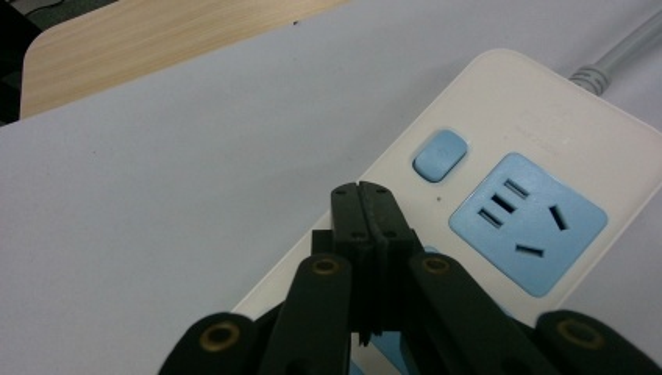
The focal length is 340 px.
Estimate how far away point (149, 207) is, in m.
0.163
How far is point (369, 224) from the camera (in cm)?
8.2
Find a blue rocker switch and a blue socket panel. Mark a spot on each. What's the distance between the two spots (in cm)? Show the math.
Blue rocker switch: pixel (441, 155), depth ≈ 11.3 cm
Blue socket panel: pixel (530, 224), depth ≈ 10.3 cm
Difference in the image plane ≈ 3.3 cm
Depth difference = 11.3 − 10.3 = 1.0 cm
Total distance = √(difference in the image plane² + depth difference²) = √(3.3² + 1.0²) = 3.4 cm
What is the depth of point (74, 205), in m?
0.170
